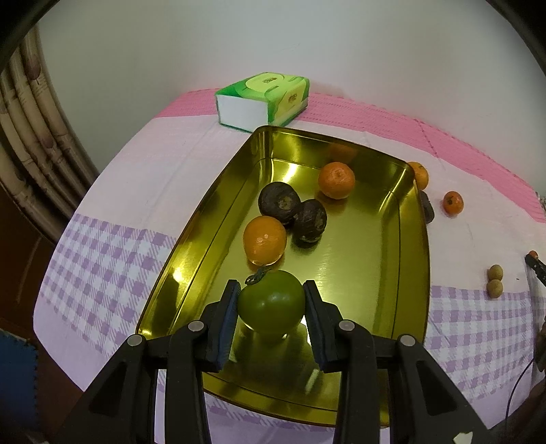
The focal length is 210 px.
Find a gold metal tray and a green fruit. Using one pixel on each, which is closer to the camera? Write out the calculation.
Gold metal tray: at (368, 264), depth ≈ 17.7 cm
Green fruit: at (270, 306), depth ≈ 9.7 cm
Compare the depths: 9.7 < 17.7
Closer to the camera: green fruit
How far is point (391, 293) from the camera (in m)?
0.161
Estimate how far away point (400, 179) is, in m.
0.197
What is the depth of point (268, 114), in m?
0.248
